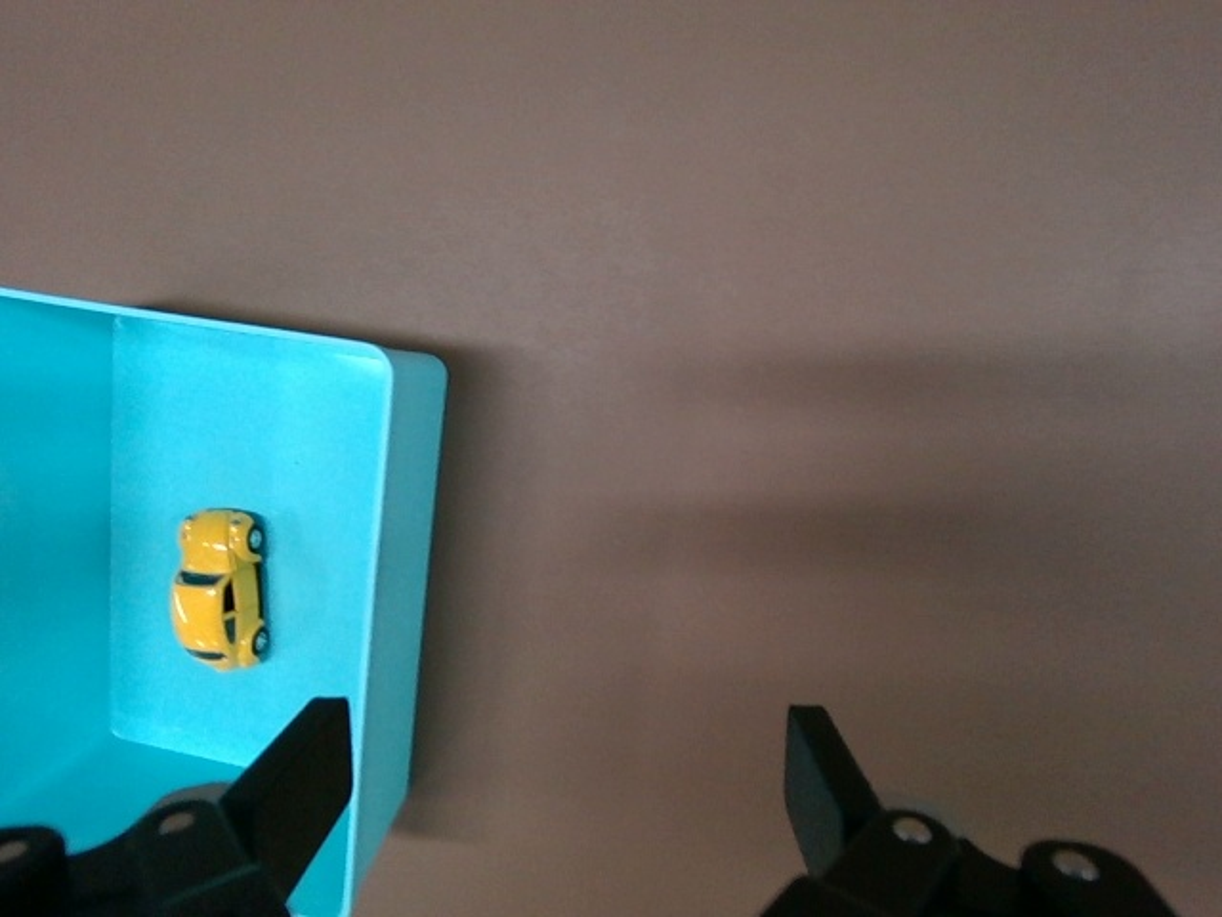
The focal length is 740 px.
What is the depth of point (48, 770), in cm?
47.9
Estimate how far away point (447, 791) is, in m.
0.497
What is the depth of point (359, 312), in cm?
45.0
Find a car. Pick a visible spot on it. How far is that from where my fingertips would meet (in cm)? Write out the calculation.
Where the fingertips would meet: at (570, 746), depth ≈ 16.4 cm
Car: at (224, 587), depth ≈ 45.4 cm
Forward = object depth − fingertip depth = 45.4 − 16.4 = 29.0 cm
Right of the fingertips ≈ -23.2 cm
Down from the fingertips ≈ 1.2 cm
Distance = √(forward² + right² + down²) = √(29.0² + (-23.2)² + 1.2²) = 37.2 cm
